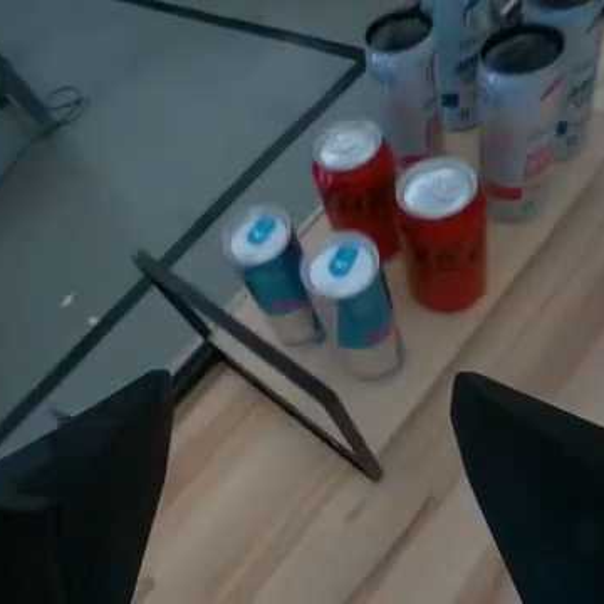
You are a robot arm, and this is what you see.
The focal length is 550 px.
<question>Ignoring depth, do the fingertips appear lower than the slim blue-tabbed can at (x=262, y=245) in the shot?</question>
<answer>Yes.</answer>
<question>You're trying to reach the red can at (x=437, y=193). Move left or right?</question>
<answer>Right.</answer>
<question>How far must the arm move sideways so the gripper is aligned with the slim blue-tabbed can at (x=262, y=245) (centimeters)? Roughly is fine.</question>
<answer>Left 2 centimeters.</answer>
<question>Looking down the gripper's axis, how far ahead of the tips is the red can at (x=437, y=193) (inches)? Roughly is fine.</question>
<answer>11 inches.</answer>
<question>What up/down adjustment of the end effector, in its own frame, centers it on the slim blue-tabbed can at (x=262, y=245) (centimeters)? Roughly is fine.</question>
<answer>Down 4 centimeters.</answer>
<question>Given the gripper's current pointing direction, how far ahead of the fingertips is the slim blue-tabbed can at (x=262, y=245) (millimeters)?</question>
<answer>282 millimeters.</answer>
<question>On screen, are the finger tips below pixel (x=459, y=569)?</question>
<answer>No.</answer>
